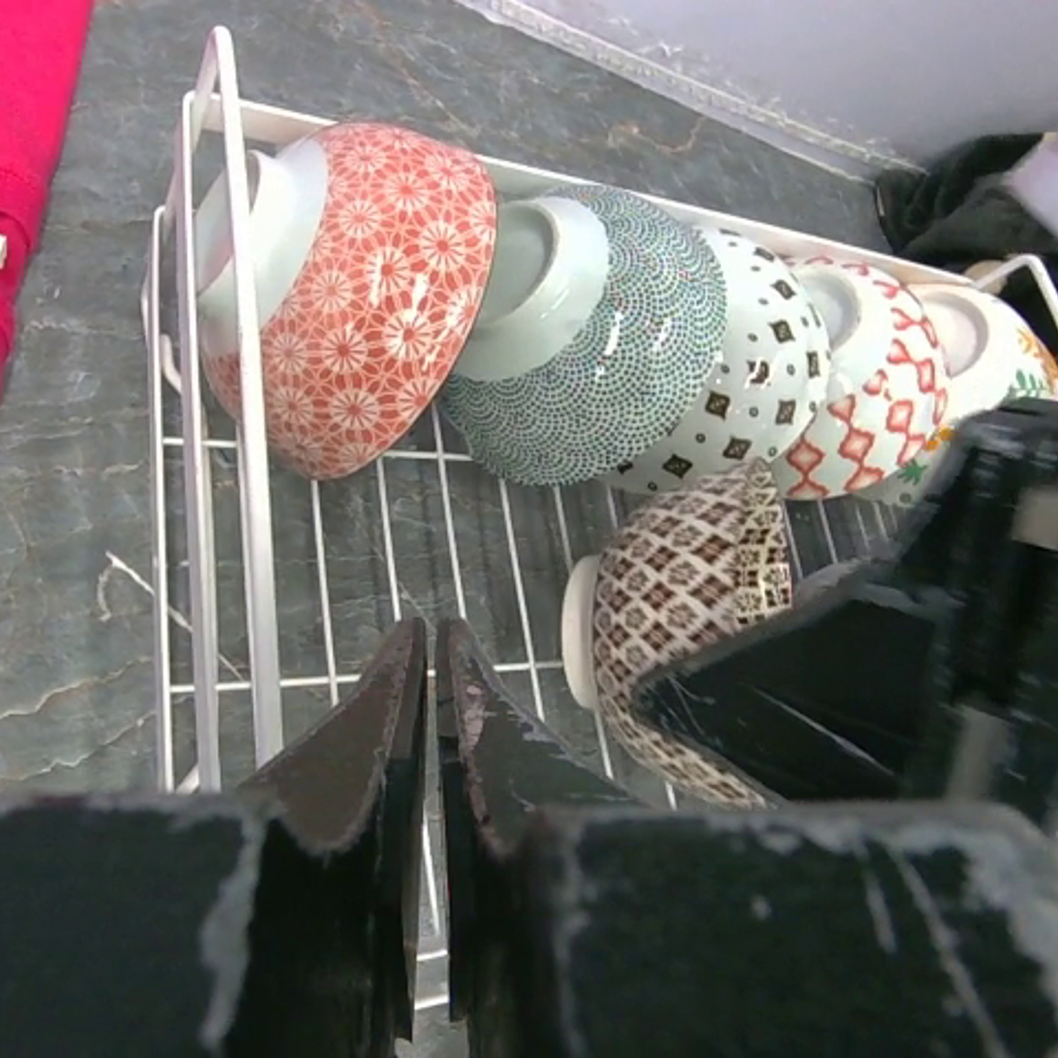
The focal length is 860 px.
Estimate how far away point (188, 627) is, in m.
0.312
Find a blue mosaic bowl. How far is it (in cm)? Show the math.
Position in the image: (549, 406)
Edges: (540, 484), (645, 198)
Size in pixels = √((645 - 540)² + (484 - 198)²) = 305 px
Actual size ≈ 10.4 cm
Depth = focal length × actual size / size in pixels = 860 × 10.4 / 305 = 29.3 cm
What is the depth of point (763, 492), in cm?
26.7
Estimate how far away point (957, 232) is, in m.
0.564
